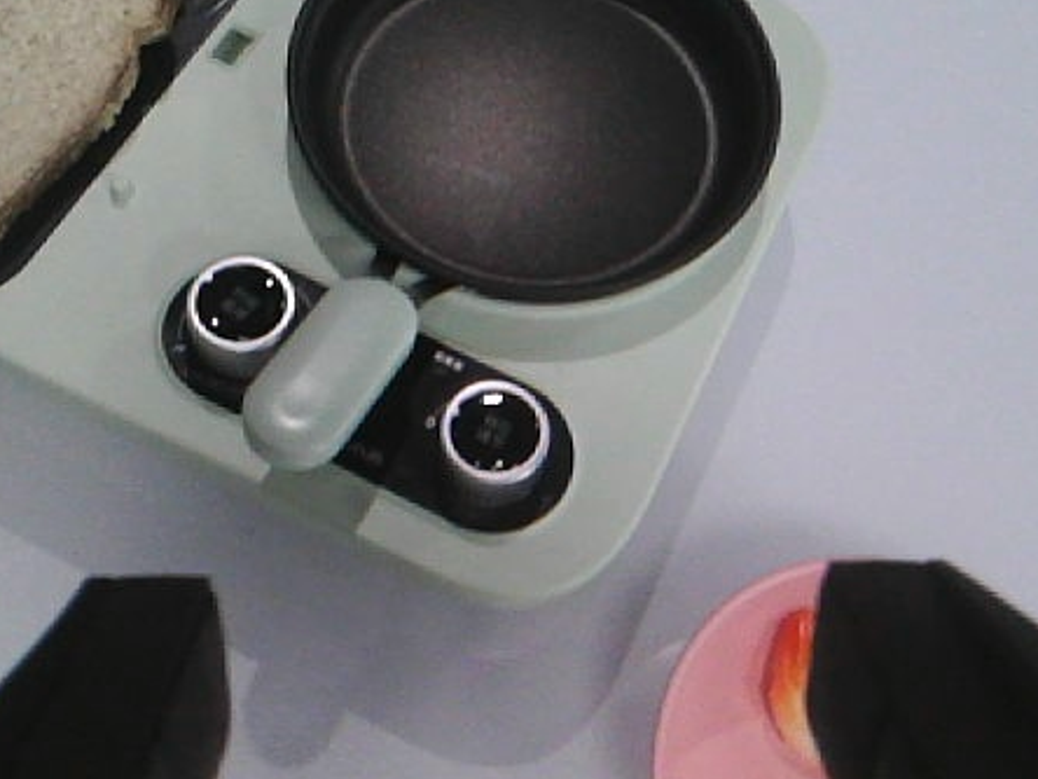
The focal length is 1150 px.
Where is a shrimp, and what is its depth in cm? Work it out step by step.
Pixel: (786, 672)
Opposite edges: (787, 616), (792, 752)
Size in pixels = √((792 − 787)² + (752 − 616)²) = 136 px
True size ≈ 4.4 cm
Distance = focal length × true size ÷ size in pixels = 1150 × 4.4 ÷ 136 = 37.2 cm
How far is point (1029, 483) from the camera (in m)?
0.423
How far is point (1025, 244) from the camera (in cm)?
46.7
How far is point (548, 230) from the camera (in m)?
0.382
